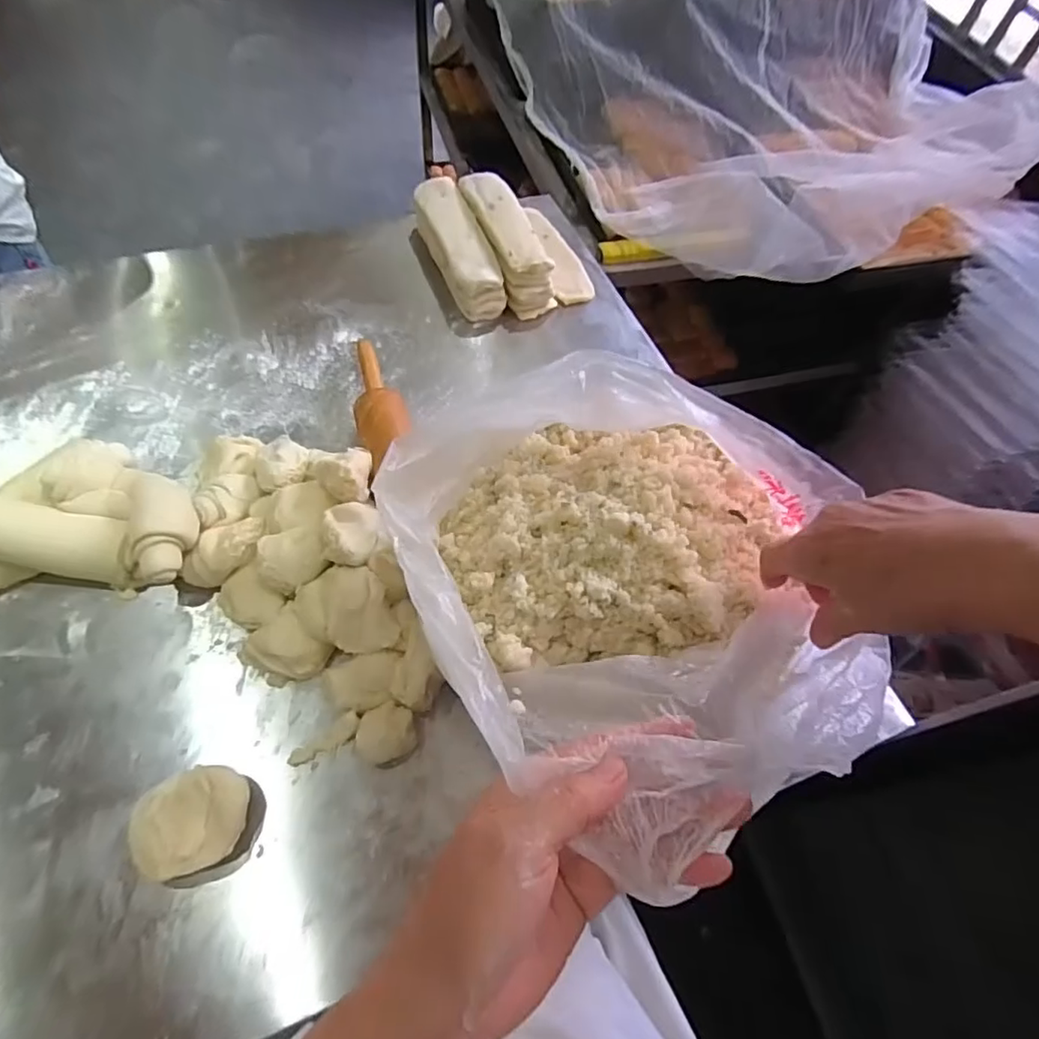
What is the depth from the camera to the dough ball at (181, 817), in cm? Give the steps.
Edges: (128, 824), (245, 824)
Physical size parallel to the image plane: about 8.1 cm
Size in the image = 245 - 128 = 117 px
Focal length: about 590 px
Distance from the camera = focal length * physical size / size in the image = 590 * 8.1 / 117 = 40.8 cm
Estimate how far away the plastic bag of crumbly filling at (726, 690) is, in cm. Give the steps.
Edges: (531, 370), (845, 774)
Physical size parallel to the image plane: about 33.4 cm
Size in the image = sqrt((845 - 531)^2 + (774 - 370)^2) = 512 px
Distance from the camera = focal length * physical size / size in the image = 590 * 33.4 / 512 = 38.5 cm
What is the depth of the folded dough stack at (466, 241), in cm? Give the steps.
Edges: (425, 181), (496, 319)
Physical size parallel to the image plane: about 19.3 cm
Size in the image = sqrt((496 - 425)^2 + (319 - 181)^2) = 155 px
Distance from the camera = focal length * physical size / size in the image = 590 * 19.3 / 155 = 73.5 cm
